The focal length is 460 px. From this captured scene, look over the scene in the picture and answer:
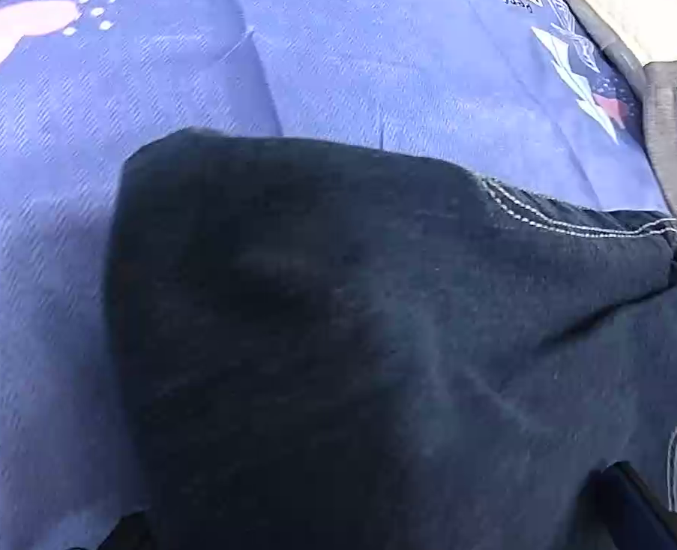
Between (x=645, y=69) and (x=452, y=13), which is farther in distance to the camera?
(x=645, y=69)

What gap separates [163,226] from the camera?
0.095 m

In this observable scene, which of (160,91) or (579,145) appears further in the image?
(579,145)

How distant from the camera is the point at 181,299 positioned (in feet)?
0.305

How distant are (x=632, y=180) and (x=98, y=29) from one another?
0.451 meters

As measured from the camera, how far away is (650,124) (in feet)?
1.419

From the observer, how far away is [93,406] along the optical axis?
10.5 cm

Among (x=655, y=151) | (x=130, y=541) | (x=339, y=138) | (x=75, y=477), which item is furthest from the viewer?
(x=655, y=151)

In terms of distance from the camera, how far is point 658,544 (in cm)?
6.3

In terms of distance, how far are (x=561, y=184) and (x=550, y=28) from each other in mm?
338

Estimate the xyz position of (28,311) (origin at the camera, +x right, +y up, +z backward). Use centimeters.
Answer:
(-8.6, -0.7, -10.5)

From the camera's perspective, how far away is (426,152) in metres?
0.211

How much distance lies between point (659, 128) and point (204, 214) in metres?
0.546

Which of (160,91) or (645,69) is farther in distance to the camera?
(645,69)

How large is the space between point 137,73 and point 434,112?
150mm

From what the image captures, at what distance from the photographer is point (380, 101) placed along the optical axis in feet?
0.694

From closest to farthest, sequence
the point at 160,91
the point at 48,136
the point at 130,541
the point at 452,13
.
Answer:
the point at 130,541 → the point at 48,136 → the point at 160,91 → the point at 452,13

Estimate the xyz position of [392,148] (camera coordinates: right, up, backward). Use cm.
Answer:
(2.3, 5.7, -20.0)

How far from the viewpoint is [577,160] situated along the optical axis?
311mm

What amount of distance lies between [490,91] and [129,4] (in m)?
0.228

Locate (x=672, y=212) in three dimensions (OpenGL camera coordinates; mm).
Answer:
(364, 82, -412)

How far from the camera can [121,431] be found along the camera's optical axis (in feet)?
0.351

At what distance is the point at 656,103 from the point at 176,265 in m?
0.566
